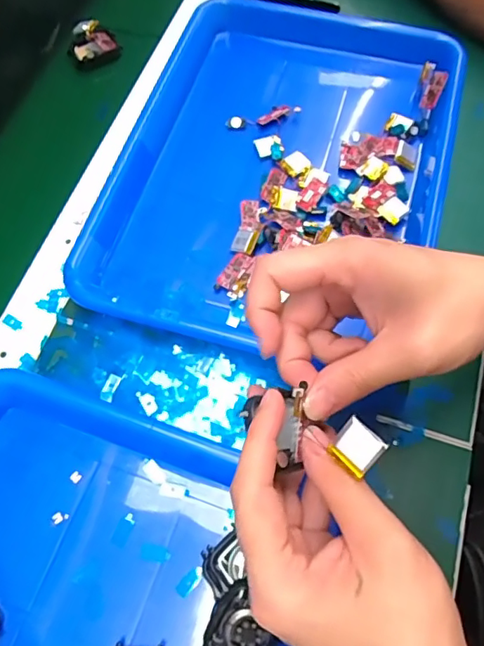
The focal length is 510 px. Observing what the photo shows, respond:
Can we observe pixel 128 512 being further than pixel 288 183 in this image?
No

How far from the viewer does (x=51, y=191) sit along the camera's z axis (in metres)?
0.638

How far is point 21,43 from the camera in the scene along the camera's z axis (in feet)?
3.578

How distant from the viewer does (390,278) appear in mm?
232

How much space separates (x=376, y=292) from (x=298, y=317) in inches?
1.82

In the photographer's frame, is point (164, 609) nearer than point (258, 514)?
No

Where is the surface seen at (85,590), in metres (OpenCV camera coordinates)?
(-0.091, 0.156, 0.313)

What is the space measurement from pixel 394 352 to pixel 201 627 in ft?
0.630

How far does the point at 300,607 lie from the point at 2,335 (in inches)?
11.08

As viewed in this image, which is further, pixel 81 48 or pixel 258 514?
pixel 81 48

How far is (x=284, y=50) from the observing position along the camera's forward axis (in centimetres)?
47.6

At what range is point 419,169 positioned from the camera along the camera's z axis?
412 mm

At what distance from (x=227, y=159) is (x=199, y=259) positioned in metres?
0.097

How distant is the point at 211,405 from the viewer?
0.351 m

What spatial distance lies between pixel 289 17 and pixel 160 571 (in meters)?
0.461

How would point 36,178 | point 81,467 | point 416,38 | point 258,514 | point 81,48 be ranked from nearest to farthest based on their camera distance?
point 258,514 → point 81,467 → point 416,38 → point 81,48 → point 36,178

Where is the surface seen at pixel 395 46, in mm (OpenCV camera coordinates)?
(138, -248, 444)

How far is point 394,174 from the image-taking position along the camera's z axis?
15.98 inches

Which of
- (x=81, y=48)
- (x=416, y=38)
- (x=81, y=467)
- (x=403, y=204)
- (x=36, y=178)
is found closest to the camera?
(x=81, y=467)

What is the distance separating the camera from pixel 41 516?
1.073 feet

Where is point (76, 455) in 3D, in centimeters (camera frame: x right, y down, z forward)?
(-10.6, 8.5, 34.0)

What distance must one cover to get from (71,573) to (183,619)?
7.2 centimetres

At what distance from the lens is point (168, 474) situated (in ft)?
1.088
